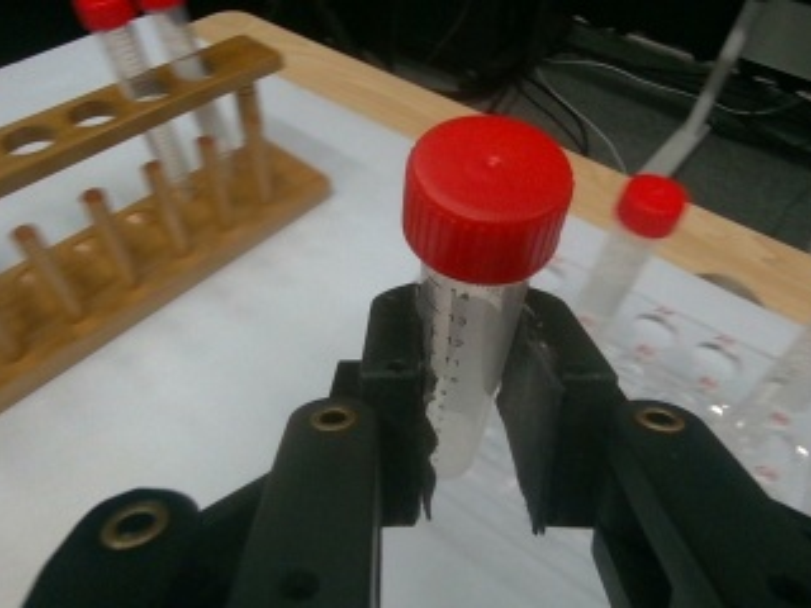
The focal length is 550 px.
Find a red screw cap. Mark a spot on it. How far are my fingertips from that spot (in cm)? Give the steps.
Where the fingertips would meet: pixel (453, 335), depth: about 11.2 cm
Red screw cap: pixel (650, 206), depth: about 17.4 cm
Ahead = object depth - fingertip depth = 17.4 - 11.2 = 6.2 cm
Right of the fingertips: about 6.7 cm
Down from the fingertips: about -3.7 cm
Straight-line distance = sqrt(ahead^2 + right^2 + down^2) = sqrt(6.2^2 + 6.7^2 + (-3.7)^2) = 9.8 cm
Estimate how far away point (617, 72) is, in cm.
181.0
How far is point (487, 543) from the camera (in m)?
0.226
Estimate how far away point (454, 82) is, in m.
1.645
